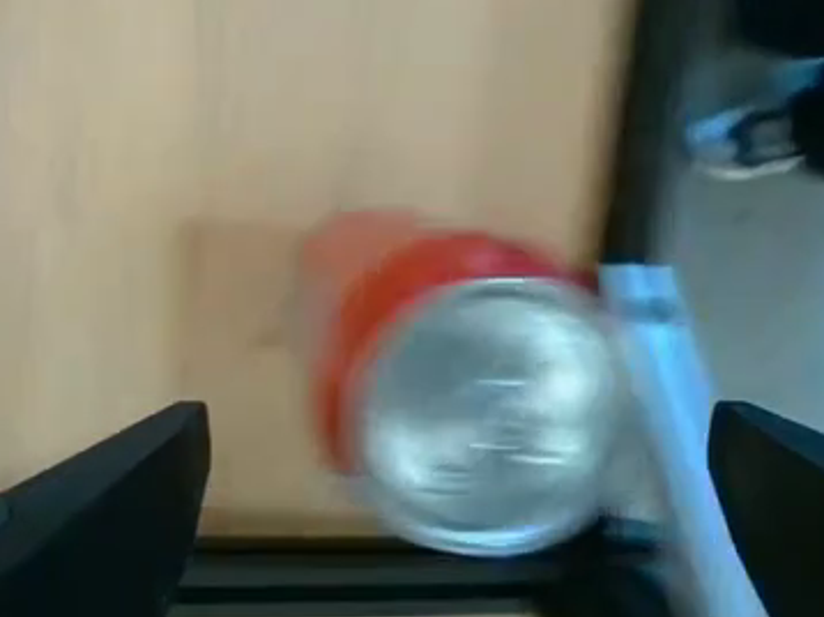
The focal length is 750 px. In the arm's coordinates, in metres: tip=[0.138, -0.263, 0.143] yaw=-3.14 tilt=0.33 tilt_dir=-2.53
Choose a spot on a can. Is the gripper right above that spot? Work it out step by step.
Can: pixel (461, 348)
Where the gripper would land: (383, 371)
Offset right in the image ≈ 0.016 m
Offset up in the image ≈ 0.004 m
Image right, in the arm's axes = (cos(yaw), sin(yaw)) = (cos(-3.14), sin(-3.14)) = (-1.000, -0.002)
Image up, in the arm's axes = (-sin(yaw), cos(yaw)) = (0.002, -1.000)
Move = offset right * image right + offset up * image up = 0.016 * (-1.000, -0.002) + 0.004 * (0.002, -1.000) = (-0.016, -0.004) m
New position = tip + move = (0.138, -0.263) + (-0.016, -0.004) = (0.122, -0.267) m
Distance to move = sqrt((-0.016)^2 + (-0.004)^2) = 0.016 m
Lined up (within 0.02 m)? 0.016 < 0.02, so yes
